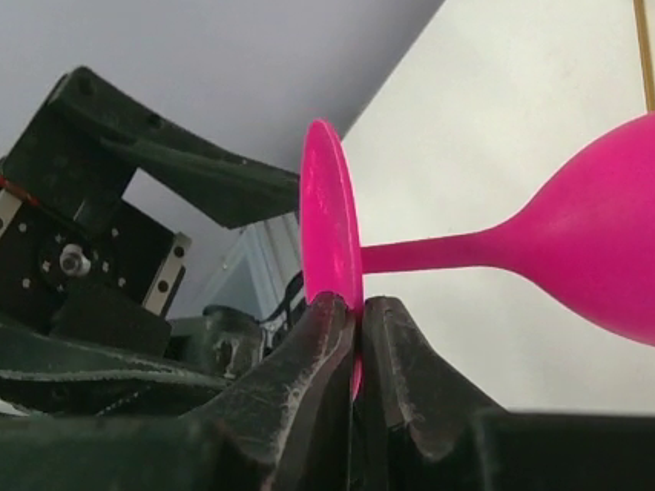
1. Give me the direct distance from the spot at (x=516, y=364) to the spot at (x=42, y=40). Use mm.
508 mm
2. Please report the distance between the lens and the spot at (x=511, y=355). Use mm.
Close to 441 mm.
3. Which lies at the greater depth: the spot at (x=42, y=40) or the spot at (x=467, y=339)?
The spot at (x=42, y=40) is more distant.
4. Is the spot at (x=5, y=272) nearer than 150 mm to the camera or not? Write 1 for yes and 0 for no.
0
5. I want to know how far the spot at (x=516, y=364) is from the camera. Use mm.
It's 436 mm away.
